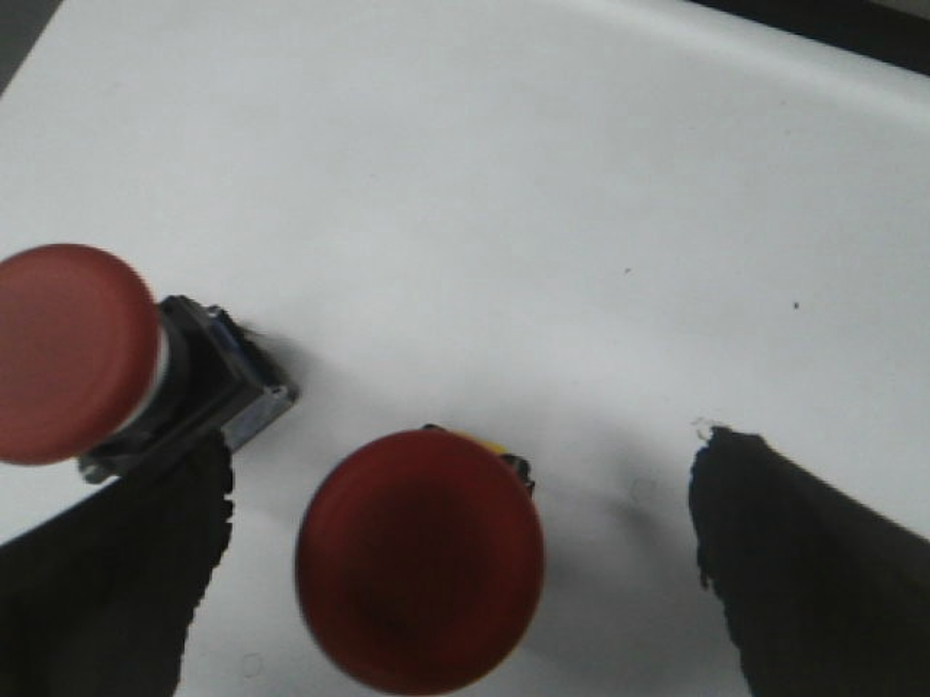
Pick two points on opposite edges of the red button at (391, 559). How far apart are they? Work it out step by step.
Actual span ≈ 3.9 cm
Opposite edges: (295, 559), (544, 559)
Apparent span = 544 - 295 = 249 px
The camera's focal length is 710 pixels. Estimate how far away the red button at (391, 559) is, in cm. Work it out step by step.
Distance = focal length * actual span / apparent span = 710 * 3.9 / 249 = 11.1 cm
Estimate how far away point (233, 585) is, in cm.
18.2
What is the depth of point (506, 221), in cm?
20.2
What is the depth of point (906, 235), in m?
0.194
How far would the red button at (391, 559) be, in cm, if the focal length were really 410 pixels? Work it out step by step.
Distance = focal length * actual span / apparent span = 410 * 3.9 / 249 = 6.4 cm
